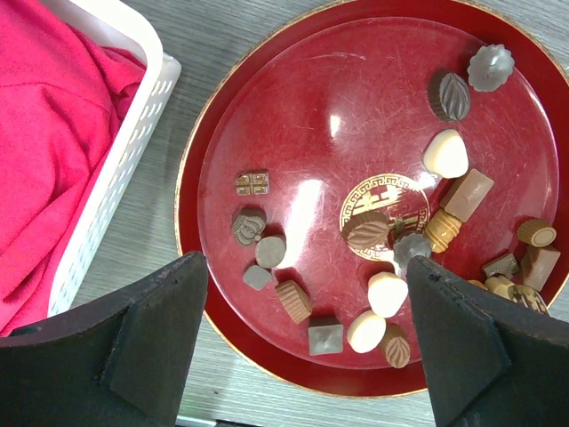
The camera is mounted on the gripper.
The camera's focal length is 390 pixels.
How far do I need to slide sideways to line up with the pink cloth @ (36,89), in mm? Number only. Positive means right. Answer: -133
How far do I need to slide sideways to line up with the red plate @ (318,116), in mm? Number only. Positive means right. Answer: +7
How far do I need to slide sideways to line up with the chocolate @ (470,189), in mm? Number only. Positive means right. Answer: +118
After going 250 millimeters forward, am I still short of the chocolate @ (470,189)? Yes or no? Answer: no
